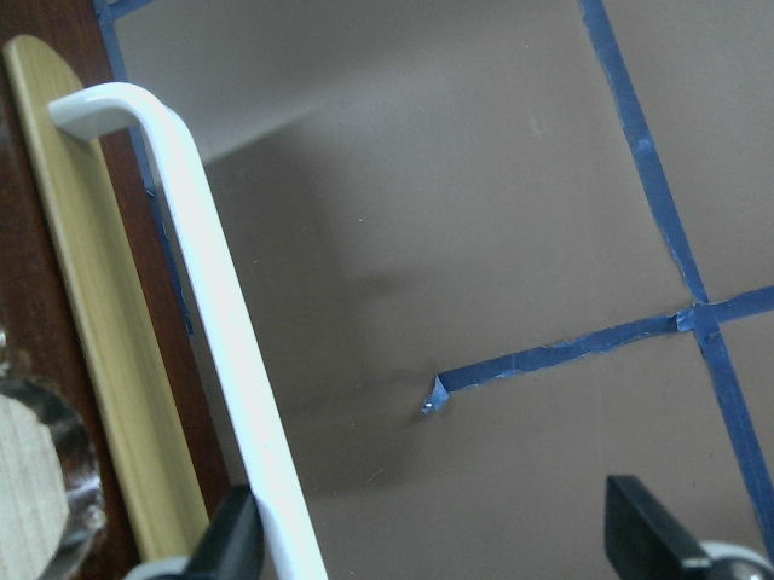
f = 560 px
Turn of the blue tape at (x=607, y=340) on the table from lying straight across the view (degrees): 20 deg
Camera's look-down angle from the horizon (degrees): 77 deg
